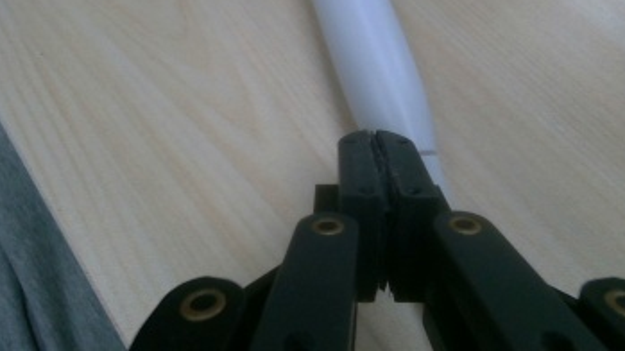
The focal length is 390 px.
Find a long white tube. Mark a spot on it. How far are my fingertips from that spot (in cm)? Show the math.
Where the fingertips would meet: at (366, 158), depth ~ 11.2 cm
Long white tube: at (371, 58), depth ~ 11.0 cm
Forward = object depth - fingertip depth = 11.0 - 11.2 = -0.2 cm
Right of the fingertips ~ 0.1 cm
Down from the fingertips ~ -2.8 cm
Total distance = sqrt(forward**2 + right**2 + down**2) = sqrt((-0.2)**2 + 0.1**2 + (-2.8)**2) = 2.8 cm
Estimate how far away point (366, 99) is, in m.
0.11
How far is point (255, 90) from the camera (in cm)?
13.7
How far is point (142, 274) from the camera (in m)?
0.11
